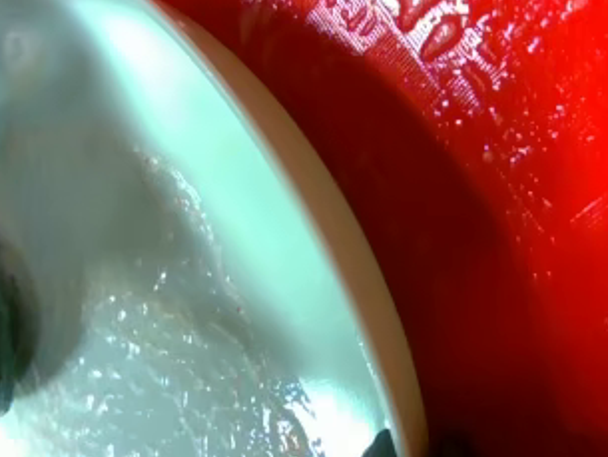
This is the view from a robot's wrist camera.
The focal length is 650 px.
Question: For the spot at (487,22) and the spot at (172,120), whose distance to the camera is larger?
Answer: the spot at (172,120)

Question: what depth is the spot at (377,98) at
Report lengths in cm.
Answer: 9.5 centimeters

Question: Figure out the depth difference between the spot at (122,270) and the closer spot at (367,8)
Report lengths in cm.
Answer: 4.0 centimeters

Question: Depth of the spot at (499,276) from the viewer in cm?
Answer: 8.5 centimeters

